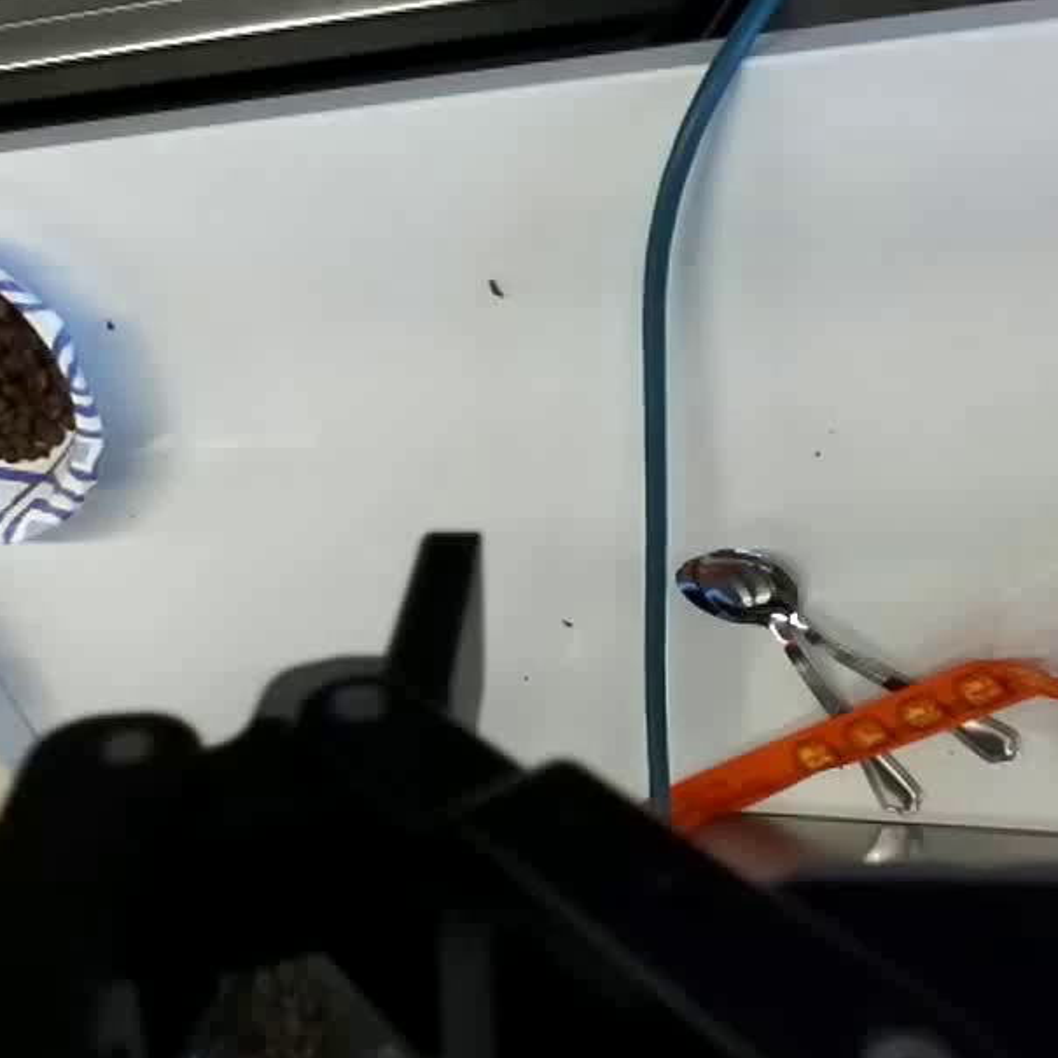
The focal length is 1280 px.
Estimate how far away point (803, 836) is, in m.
0.580
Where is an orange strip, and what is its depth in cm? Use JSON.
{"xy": [973, 689], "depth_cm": 52.9}
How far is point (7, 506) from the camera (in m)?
0.569
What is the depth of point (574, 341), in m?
0.499
